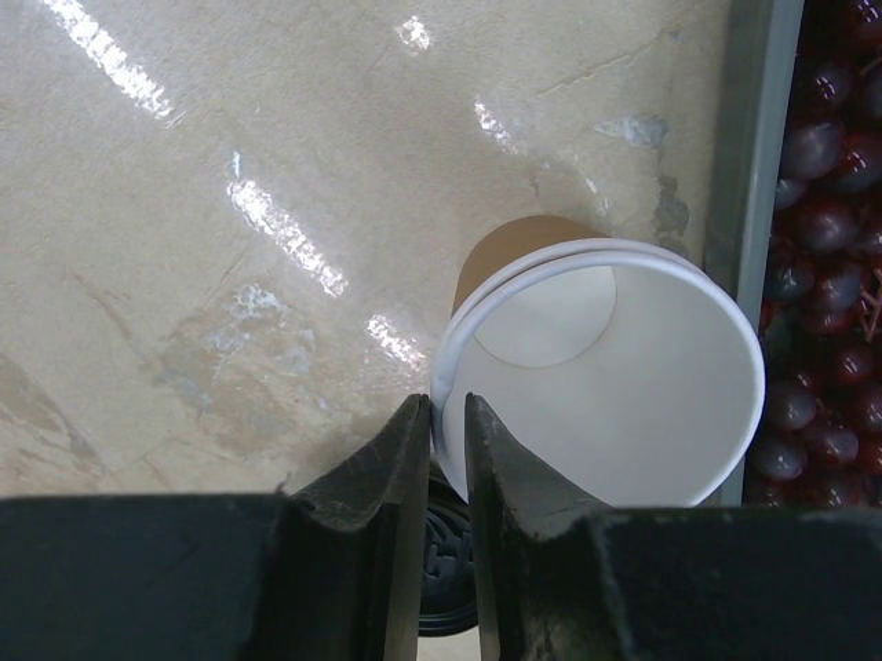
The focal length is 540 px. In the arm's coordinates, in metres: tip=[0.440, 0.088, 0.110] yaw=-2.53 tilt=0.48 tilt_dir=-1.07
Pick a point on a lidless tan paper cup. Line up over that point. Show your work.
Lidless tan paper cup: at (608, 351)
Where the gripper would land: (446, 404)
Offset right in the image ≈ 0.069 m
Offset up in the image ≈ -0.017 m, after correcting for the viewing angle (in raw pixels, the point is above the landing spot)
Image right, in the arm's axes = (cos(yaw), sin(yaw)) = (cos(-2.53), sin(-2.53)) = (-0.819, -0.574)
Image up, in the arm's axes = (-sin(yaw), cos(yaw)) = (0.574, -0.819)
Move = offset right × image right + offset up × image up = 0.069 × (-0.819, -0.574) + (-0.017) × (0.574, -0.819) = (-0.066, -0.026) m
Goal = tip + move = (0.440, 0.088) + (-0.066, -0.026) = (0.374, 0.062) m
Distance to move = √((-0.066)² + (-0.026)²) = 0.071 m
Lined up already (within 0.02 m)? 0.071 ≥ 0.02, so no
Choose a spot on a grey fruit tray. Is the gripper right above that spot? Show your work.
Grey fruit tray: at (764, 26)
Where the gripper would land: (446, 404)
Offset right in the image ≈ 0.089 m
Offset up in the image ≈ 0.095 m
Image right, in the arm's axes = (cos(yaw), sin(yaw)) = (cos(-2.53), sin(-2.53)) = (-0.819, -0.574)
Image up, in the arm's axes = (-sin(yaw), cos(yaw)) = (0.574, -0.819)
Move = offset right × image right + offset up × image up = 0.089 × (-0.819, -0.574) + 0.095 × (0.574, -0.819) = (-0.018, -0.129) m
Goal = tip + move = (0.440, 0.088) + (-0.018, -0.129) = (0.422, -0.041) m
Distance to move = √((-0.018)² + (-0.129)²) = 0.130 m
Lined up (within 0.02 m)? 0.130 ≥ 0.02, so no
